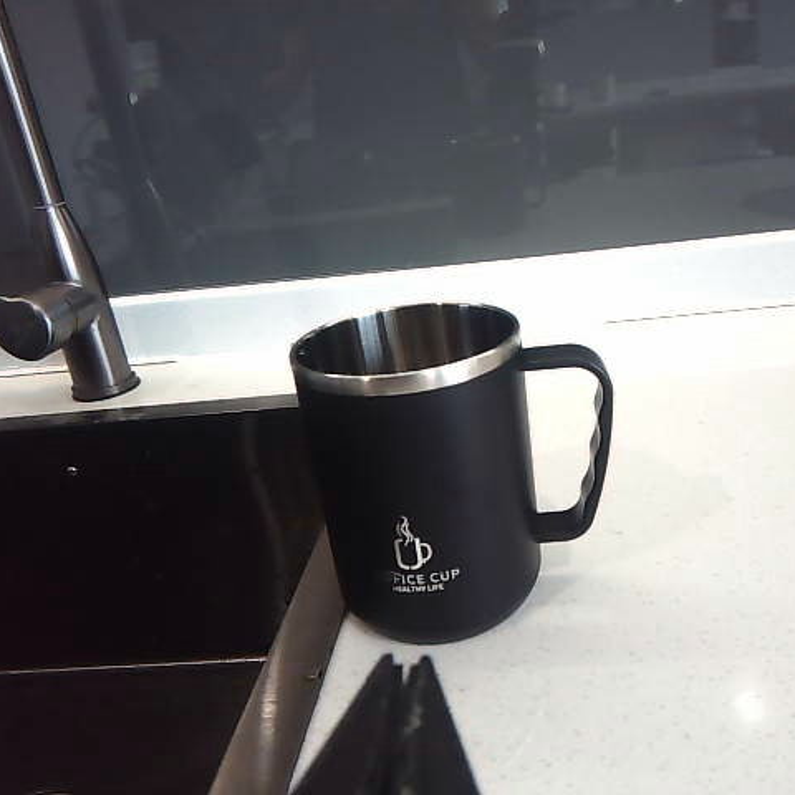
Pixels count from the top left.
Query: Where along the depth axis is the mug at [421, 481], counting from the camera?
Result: 24.7 centimetres.
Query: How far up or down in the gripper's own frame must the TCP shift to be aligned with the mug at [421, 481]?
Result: 7.2 centimetres down.
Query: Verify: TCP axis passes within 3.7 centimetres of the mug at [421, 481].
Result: No.
